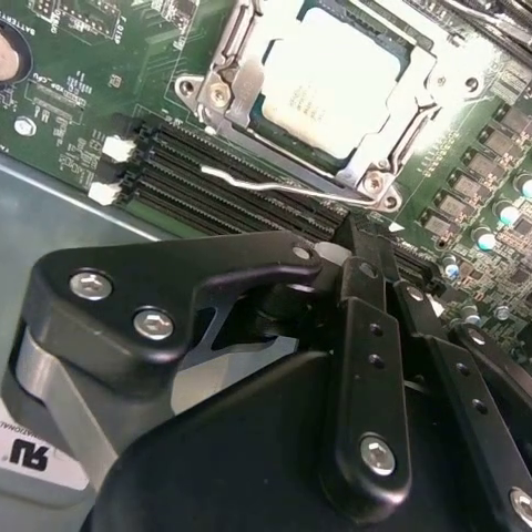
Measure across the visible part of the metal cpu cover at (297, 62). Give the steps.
True span: about 8.0 cm
Edges: (227, 23), (421, 130)
Span in the image = sqrt((421 - 227)^2 + (130 - 23)^2) = 222 px
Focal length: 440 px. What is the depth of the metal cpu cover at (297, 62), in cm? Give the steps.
Distance = focal length * true span / span in the image = 440 * 8.0 / 222 = 15.9 cm
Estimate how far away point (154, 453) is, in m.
0.056
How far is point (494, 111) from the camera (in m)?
0.173
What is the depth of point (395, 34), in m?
0.157
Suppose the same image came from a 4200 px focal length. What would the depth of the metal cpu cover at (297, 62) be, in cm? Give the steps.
Distance = focal length * true span / span in the image = 4200 * 8.0 / 222 = 151.4 cm
